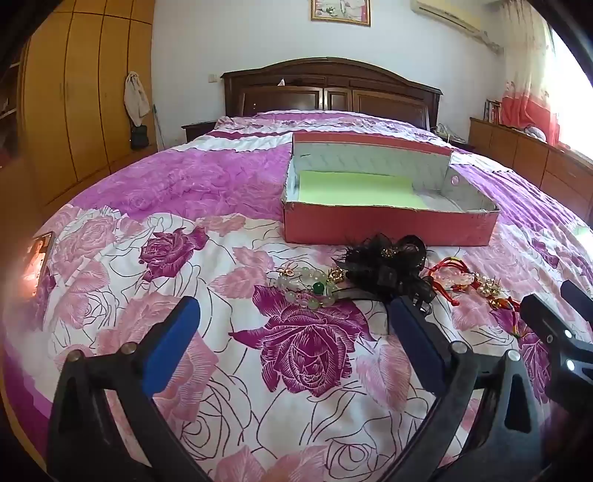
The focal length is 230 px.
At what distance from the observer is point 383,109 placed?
65.23 inches

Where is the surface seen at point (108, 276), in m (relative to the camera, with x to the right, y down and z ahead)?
(-0.184, 0.040, 0.170)

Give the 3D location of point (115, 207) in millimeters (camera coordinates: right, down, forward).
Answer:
(-283, -47, 282)

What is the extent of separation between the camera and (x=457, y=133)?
68.35 inches

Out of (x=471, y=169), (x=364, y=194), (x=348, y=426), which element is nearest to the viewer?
(x=348, y=426)

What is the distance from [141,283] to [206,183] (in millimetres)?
226

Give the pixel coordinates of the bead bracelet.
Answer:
(307, 287)

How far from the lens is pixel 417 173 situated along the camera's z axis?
13.13 inches

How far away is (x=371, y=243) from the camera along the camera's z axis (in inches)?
6.96

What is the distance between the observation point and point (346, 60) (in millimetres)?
1526

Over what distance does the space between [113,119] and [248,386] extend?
2.263m

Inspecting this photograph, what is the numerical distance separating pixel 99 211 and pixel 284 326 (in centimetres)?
34.5

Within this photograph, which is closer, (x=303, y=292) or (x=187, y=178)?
(x=303, y=292)

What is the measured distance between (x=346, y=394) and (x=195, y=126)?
6.759 ft

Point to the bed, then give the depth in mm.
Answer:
(185, 260), 195 mm

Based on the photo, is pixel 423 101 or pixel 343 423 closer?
pixel 343 423

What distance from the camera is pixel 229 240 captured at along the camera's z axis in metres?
0.224

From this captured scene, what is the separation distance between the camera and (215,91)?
1771mm

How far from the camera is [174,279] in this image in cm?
17.4
